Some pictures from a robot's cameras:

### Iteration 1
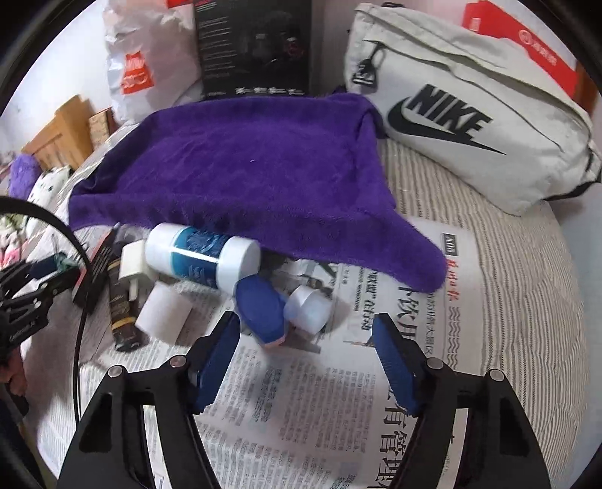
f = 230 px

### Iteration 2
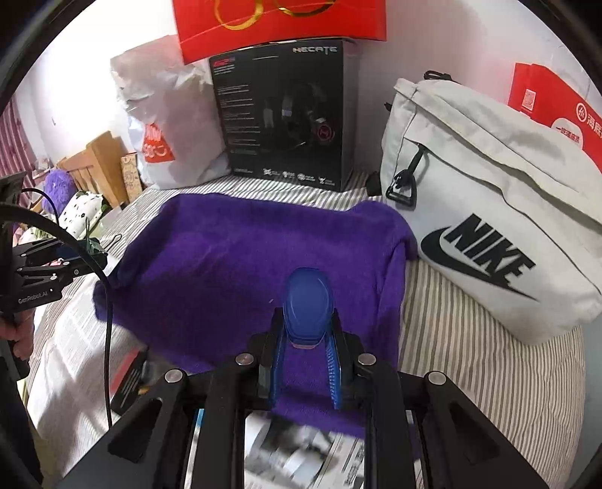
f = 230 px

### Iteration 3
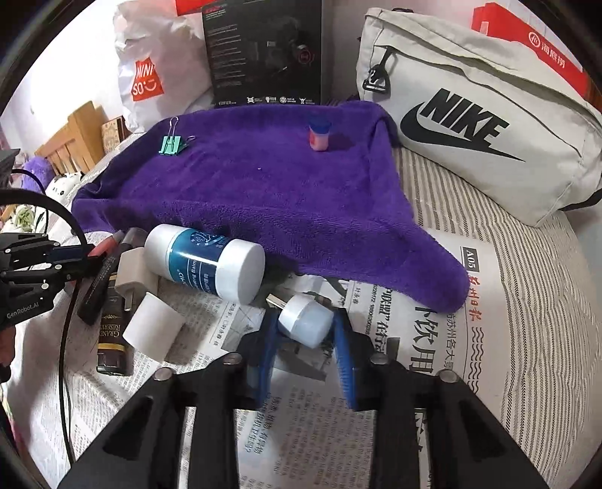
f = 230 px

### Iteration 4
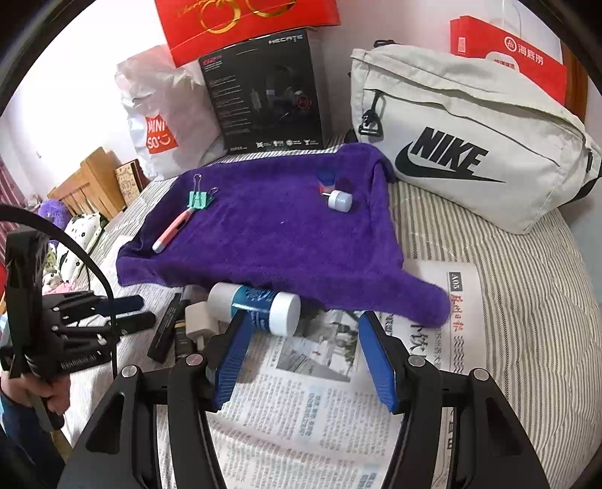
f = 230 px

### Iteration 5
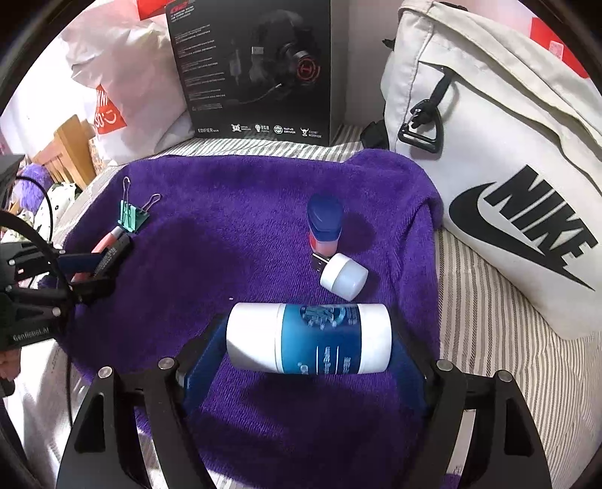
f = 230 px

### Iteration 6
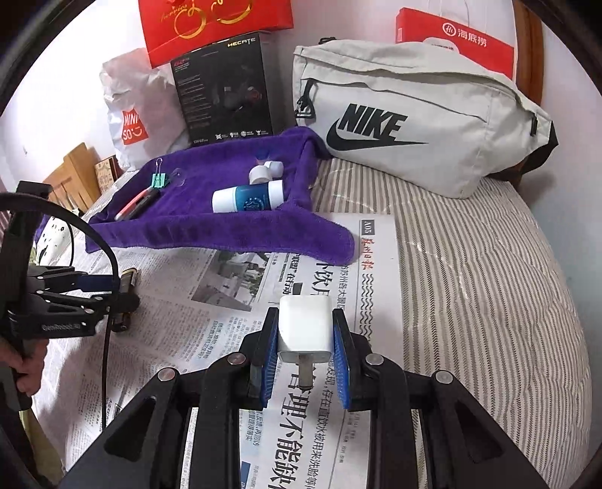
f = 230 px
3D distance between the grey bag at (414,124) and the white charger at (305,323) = 25.7 cm.
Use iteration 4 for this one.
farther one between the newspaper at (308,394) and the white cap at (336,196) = The white cap.
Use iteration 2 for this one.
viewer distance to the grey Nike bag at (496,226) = 15.3 cm.
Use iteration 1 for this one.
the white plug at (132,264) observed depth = 12.9 cm.
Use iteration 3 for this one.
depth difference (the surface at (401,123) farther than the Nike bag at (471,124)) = 5.9 cm.
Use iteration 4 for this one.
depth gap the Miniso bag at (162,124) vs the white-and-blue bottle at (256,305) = 14.5 cm.
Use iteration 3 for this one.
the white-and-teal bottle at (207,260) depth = 11.4 cm.
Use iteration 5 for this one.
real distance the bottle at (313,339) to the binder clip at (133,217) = 20.7 cm.
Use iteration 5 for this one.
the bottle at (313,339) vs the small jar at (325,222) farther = The small jar.
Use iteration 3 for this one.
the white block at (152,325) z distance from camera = 9.9 cm.
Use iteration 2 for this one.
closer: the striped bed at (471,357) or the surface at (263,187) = The striped bed at (471,357).
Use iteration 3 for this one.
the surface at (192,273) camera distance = 11.5 cm.
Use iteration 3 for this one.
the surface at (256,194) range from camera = 18.9 cm.
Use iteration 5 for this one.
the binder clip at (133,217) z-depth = 18.0 cm.
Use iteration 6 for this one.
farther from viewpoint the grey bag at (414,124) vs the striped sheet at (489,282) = The grey bag.
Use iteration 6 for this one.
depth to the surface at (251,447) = 10.5 cm.
